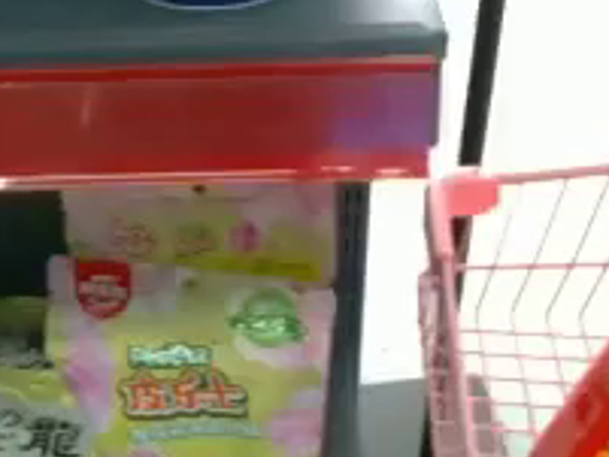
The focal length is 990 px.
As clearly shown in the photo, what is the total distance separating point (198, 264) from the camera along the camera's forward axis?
2.111 ft

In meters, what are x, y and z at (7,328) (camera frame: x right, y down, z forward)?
(-0.235, 0.080, 0.775)

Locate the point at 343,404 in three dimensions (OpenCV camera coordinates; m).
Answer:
(0.028, 0.129, 0.718)

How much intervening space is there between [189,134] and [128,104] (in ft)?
0.073

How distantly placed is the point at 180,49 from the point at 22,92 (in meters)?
0.053

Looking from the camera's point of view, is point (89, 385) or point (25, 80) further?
point (89, 385)

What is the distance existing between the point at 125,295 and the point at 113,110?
268mm

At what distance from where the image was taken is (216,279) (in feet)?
1.900

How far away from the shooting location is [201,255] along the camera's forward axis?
0.643m

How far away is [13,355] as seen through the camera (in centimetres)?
75.5

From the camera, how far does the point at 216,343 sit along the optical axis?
573mm

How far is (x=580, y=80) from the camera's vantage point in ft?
6.948

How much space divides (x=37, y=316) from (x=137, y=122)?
0.492 meters

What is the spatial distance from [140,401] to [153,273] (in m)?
0.080

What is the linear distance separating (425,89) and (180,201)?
0.321m

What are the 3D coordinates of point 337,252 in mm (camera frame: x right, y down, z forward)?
(22, 17, 662)

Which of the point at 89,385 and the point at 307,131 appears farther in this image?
the point at 89,385

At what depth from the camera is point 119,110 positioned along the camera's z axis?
33.1 cm

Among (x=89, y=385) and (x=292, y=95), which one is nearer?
(x=292, y=95)

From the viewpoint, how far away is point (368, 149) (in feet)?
1.125

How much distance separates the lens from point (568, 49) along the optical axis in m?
2.189
